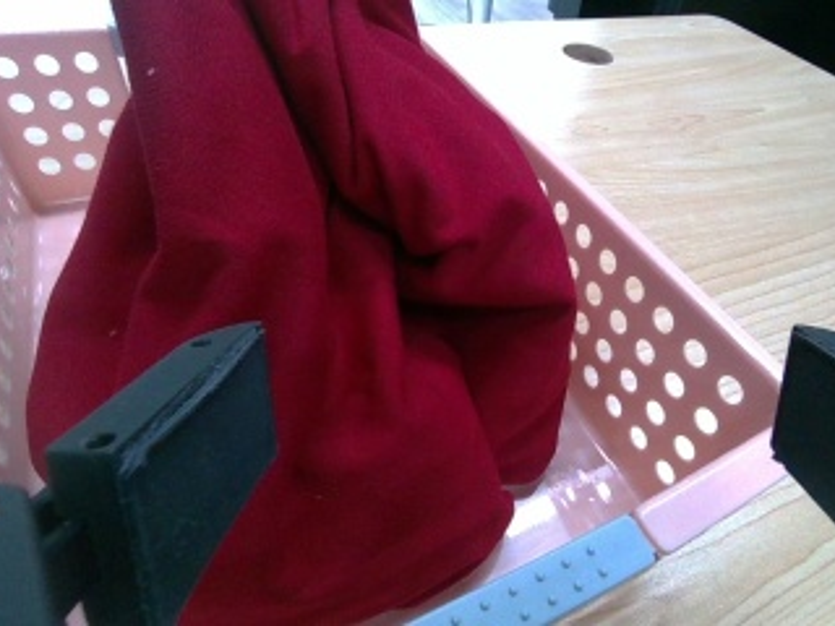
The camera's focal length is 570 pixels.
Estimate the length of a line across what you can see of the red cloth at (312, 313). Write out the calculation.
Physical size ≈ 15.0 cm
Edges: (45, 313), (575, 313)
Size in pixels = 575 - 45 = 530 px
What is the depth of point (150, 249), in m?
0.145
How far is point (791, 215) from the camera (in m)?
0.368
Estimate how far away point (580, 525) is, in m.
0.200
